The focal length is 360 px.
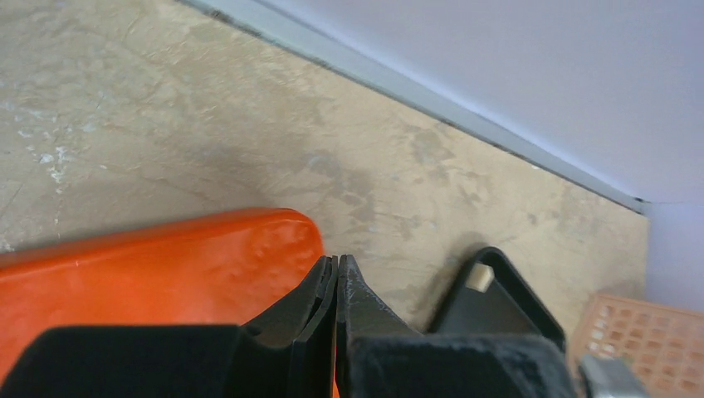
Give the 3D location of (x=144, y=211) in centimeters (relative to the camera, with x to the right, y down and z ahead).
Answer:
(-13.5, 0.6, 22.5)

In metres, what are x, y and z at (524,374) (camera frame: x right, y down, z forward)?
(0.014, 0.015, 0.031)

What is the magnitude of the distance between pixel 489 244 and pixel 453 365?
16.23 inches

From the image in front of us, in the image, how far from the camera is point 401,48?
0.32 meters

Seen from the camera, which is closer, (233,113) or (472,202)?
(233,113)

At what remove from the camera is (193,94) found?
0.24 m

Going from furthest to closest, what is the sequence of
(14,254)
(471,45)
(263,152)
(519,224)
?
(519,224) → (471,45) → (263,152) → (14,254)

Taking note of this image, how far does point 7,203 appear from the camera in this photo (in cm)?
19.0

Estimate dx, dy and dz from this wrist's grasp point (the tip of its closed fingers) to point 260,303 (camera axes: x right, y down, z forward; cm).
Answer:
(-4.9, 3.4, 6.0)

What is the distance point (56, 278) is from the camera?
171 millimetres

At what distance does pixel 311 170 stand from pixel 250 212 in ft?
0.25

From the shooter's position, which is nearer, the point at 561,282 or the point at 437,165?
the point at 437,165

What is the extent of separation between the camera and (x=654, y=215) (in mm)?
703

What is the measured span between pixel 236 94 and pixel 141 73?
0.195 feet

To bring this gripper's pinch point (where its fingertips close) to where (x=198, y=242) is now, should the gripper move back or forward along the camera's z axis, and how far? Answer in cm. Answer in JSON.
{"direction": "forward", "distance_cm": 4.6}

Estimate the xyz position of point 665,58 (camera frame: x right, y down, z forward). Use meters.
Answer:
(0.234, -0.110, 0.269)

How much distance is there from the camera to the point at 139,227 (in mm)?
223

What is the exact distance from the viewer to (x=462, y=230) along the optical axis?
390mm

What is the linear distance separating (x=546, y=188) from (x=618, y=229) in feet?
0.79

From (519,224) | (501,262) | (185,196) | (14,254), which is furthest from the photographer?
(519,224)

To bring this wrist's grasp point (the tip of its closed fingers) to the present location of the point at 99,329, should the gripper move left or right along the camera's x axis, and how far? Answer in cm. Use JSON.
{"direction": "left", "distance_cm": 1.6}

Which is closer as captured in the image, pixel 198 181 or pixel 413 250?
pixel 198 181

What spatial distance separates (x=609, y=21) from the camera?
0.787 feet

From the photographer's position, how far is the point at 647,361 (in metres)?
0.45

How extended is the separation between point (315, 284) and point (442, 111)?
0.31 meters

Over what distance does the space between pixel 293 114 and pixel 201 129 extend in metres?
0.07

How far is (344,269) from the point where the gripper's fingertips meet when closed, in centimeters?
2.6
